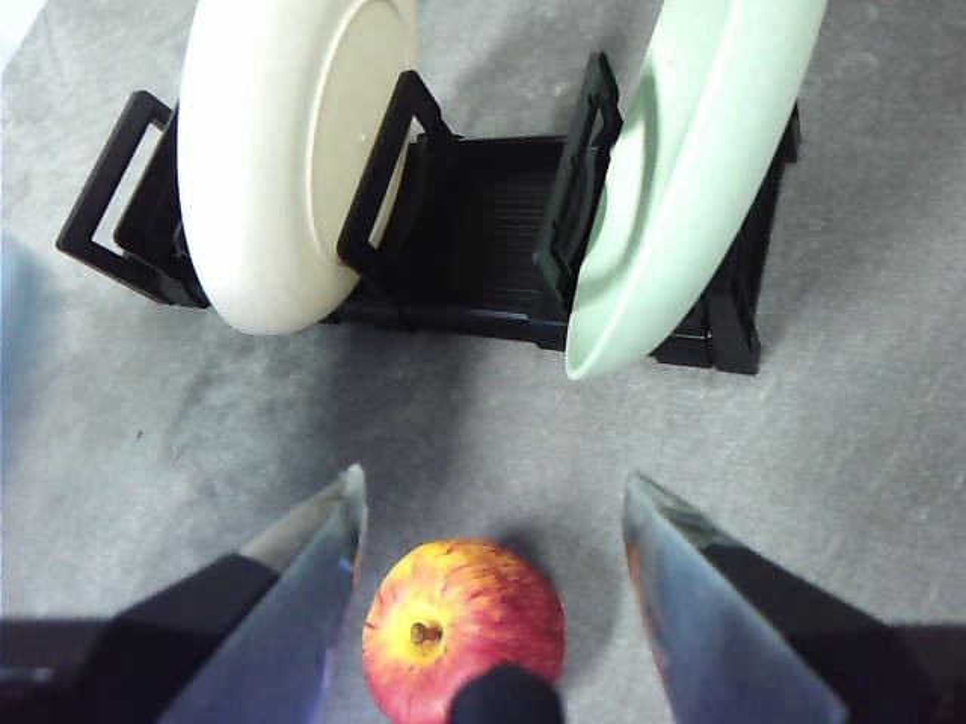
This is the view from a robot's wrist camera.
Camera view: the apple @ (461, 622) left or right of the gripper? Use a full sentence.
Compared with the jaws, the apple @ (461, 622) is off to the left.
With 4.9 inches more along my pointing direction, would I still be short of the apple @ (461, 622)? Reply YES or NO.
NO
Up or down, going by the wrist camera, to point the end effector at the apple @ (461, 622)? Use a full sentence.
To point right at the apple @ (461, 622), the image-frame shift for the gripper is down.
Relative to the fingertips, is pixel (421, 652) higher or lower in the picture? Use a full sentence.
In the picture, pixel (421, 652) appears lower than the fingertips.
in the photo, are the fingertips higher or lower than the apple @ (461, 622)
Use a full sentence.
In the photo, the fingertips appear higher than the apple @ (461, 622).
